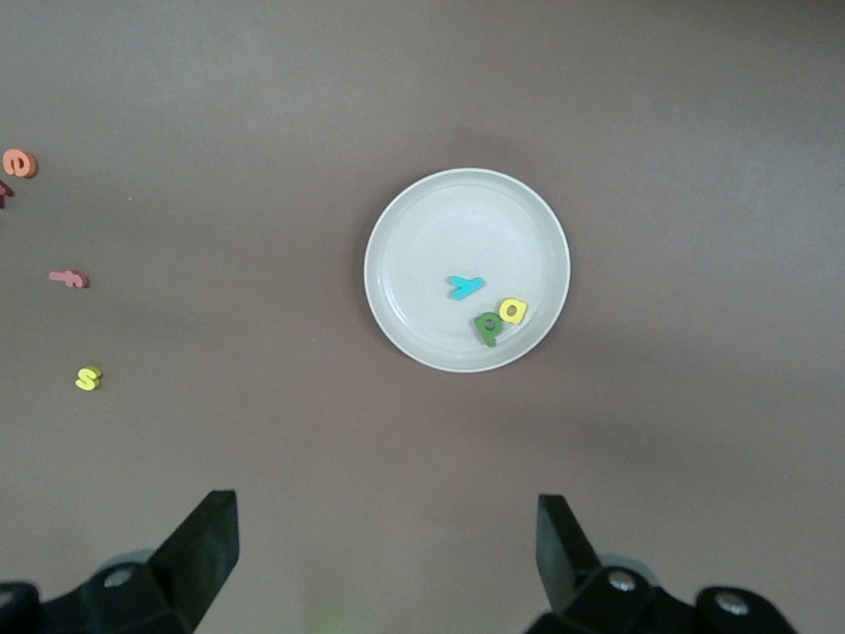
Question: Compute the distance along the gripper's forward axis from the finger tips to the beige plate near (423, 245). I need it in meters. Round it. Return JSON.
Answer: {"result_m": 0.35}

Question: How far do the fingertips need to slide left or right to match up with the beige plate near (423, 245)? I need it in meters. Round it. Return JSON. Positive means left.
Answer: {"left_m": -0.01}

